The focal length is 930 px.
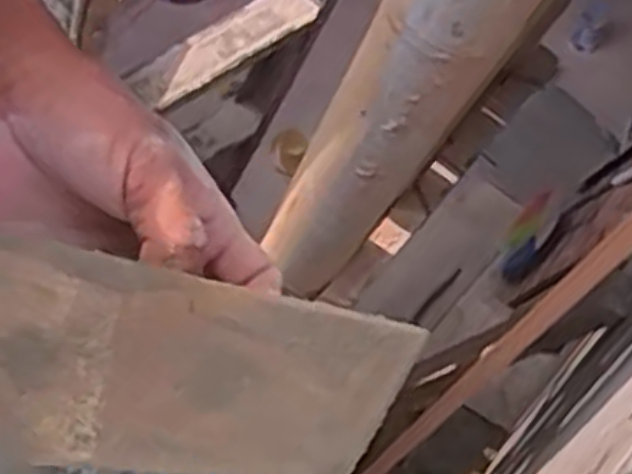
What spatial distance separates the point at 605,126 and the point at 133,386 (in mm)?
2550

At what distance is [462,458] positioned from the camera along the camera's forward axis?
2141 mm

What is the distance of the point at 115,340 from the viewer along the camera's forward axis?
11.45 inches

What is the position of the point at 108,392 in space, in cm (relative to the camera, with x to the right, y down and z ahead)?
(-6.8, 5.1, 30.1)

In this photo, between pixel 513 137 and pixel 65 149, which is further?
pixel 513 137

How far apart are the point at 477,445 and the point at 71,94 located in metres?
1.937

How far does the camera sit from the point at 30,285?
27.2 cm

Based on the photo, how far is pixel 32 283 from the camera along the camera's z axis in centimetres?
27.2

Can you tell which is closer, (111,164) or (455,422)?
(111,164)

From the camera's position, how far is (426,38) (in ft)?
1.926

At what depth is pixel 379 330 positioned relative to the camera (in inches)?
12.57

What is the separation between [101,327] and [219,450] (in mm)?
72

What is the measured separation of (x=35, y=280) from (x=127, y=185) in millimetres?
49

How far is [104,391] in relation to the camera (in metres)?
0.300

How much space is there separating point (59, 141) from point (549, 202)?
2.226 meters

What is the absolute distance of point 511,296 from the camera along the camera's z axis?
2.302 m

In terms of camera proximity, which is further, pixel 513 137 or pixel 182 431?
pixel 513 137

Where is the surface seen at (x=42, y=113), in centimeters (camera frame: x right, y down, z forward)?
(-9.2, -4.2, 30.6)

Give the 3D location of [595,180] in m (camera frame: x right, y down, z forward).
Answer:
(0.675, -0.136, 2.293)

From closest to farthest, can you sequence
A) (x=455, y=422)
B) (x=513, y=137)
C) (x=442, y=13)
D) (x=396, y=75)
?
(x=442, y=13) → (x=396, y=75) → (x=455, y=422) → (x=513, y=137)

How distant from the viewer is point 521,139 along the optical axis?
2494 millimetres

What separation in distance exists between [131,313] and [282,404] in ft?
0.229

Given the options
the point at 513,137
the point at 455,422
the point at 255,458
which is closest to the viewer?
the point at 255,458
